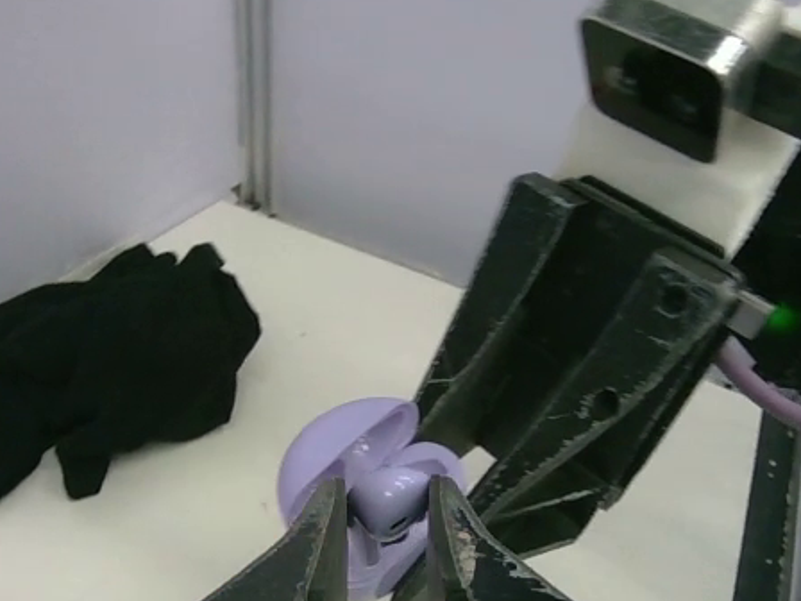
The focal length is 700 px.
Operator: How wide is the tiny lavender earbud seen at (390, 496) from the gripper's point of view in cm? Answer in a sentence.
Robot: The real-world width of the tiny lavender earbud seen at (390, 496) is close to 1.6 centimeters.
Operator: how far the tiny lavender earbud seen at (390, 496) from the lavender charging case seen at (362, 437)
In cm, please. Answer in a sentence.
Robot: The tiny lavender earbud seen at (390, 496) and the lavender charging case seen at (362, 437) are 4.4 centimeters apart.
Operator: Which is nearer to the camera, would you say: the tiny lavender earbud seen at (390, 496) or the lavender charging case seen at (362, 437)? Answer in a sentence.
Robot: Looking at the tiny lavender earbud seen at (390, 496) and the lavender charging case seen at (362, 437), what sits nearer the lens is the tiny lavender earbud.
